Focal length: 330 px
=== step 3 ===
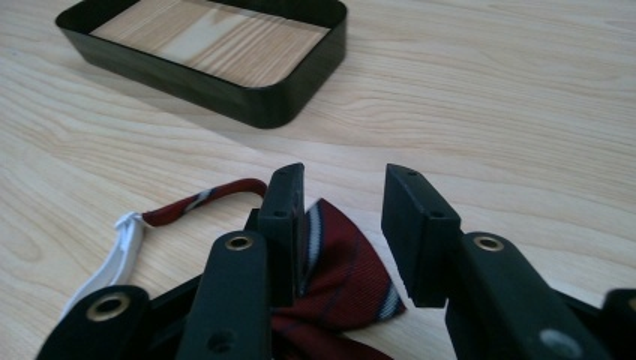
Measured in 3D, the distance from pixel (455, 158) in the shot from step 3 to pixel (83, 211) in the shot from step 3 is 7.7 in.
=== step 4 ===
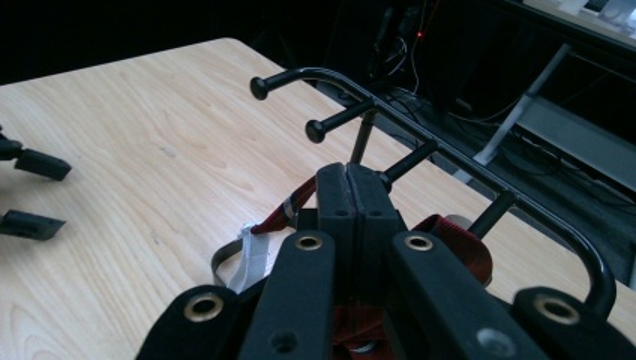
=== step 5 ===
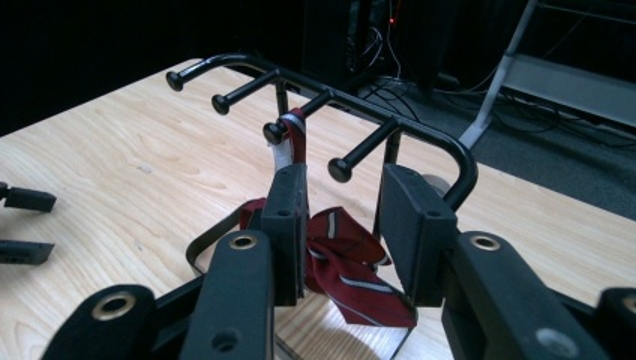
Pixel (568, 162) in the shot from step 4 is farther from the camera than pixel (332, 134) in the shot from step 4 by 48.5 in.
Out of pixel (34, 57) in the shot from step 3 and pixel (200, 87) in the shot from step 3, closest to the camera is pixel (200, 87) in the shot from step 3.
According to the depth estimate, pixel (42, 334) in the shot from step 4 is 9.6 in from the camera.
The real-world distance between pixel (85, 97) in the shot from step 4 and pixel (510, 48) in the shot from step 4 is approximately 72.4 in.
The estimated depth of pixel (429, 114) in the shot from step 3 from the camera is 7.3 in.
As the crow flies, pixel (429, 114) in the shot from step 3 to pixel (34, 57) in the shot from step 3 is 12.2 in.
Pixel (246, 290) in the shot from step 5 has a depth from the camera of 2.2 in.
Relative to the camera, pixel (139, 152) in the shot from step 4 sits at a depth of 15.4 in.
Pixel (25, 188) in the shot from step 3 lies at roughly 7.2 in from the camera.
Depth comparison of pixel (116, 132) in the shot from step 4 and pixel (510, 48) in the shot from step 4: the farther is pixel (510, 48) in the shot from step 4.
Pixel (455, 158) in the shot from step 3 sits 6.6 in from the camera.
